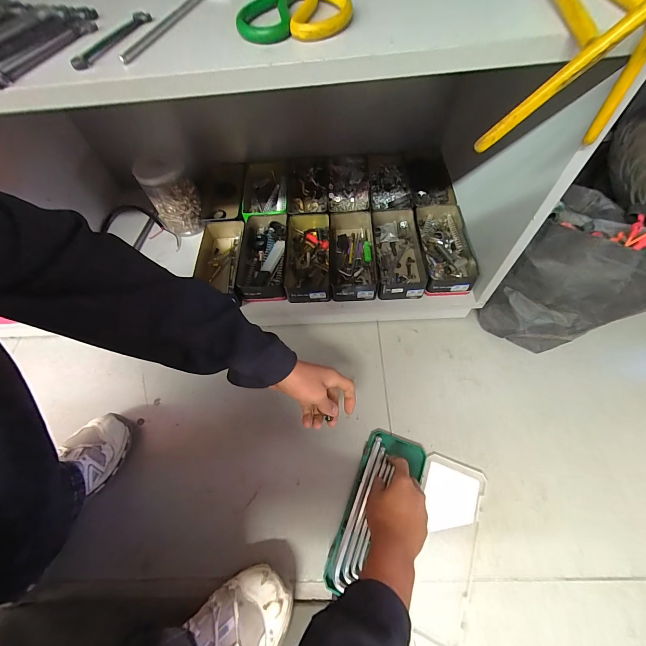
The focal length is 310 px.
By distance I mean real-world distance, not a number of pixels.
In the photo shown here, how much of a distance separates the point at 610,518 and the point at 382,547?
406 millimetres

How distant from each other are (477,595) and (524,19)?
2.851ft

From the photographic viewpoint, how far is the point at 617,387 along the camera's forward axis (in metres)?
0.58

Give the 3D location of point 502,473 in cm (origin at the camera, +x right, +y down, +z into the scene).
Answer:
(29.5, 24.8, 51.5)

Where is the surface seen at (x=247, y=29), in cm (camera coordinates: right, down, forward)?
(-6.8, -26.3, 28.1)

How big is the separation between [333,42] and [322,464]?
0.56 meters

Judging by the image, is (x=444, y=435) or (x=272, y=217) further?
(x=272, y=217)

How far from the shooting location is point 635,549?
1.521 feet

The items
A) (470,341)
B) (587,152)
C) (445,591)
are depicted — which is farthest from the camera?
(470,341)

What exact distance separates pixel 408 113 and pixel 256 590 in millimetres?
797

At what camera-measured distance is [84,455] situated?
514 mm

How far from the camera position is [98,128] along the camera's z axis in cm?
70.9

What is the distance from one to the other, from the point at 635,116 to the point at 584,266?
0.33 meters

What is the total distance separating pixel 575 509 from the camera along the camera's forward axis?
0.49 meters

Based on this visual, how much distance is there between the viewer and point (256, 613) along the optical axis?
0.40m

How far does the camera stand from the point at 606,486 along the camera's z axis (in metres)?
0.50

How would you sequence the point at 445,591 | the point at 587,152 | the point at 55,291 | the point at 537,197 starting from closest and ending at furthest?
the point at 55,291, the point at 587,152, the point at 537,197, the point at 445,591

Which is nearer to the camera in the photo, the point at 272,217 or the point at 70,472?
the point at 70,472

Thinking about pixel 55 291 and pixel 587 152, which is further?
pixel 587 152

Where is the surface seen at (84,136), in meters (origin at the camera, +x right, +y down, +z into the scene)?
(-0.545, -0.425, 0.715)

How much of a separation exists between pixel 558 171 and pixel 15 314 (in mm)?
574

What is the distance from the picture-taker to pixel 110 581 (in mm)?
488

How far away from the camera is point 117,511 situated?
0.53 meters
